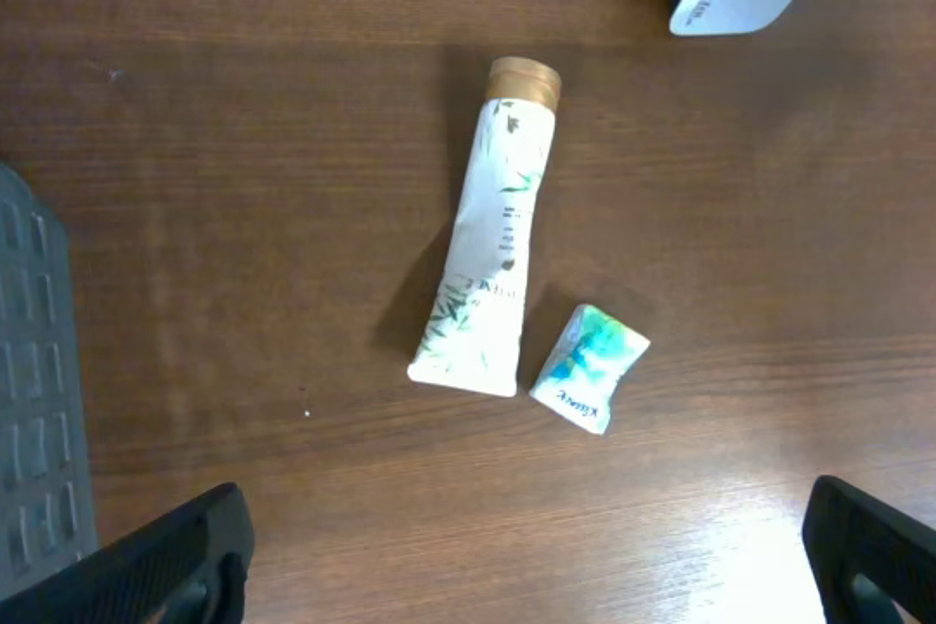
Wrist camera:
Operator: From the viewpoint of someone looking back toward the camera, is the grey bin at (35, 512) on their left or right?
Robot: right
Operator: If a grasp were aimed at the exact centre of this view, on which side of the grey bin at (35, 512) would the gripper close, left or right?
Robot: right
